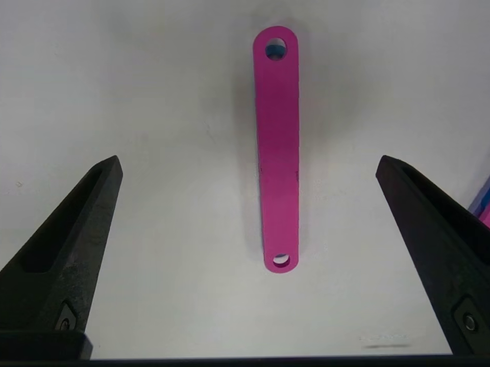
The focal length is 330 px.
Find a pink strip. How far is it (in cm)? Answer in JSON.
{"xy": [276, 72], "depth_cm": 14.7}
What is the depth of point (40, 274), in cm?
7.3
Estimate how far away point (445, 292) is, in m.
0.085
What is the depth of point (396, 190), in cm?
10.9
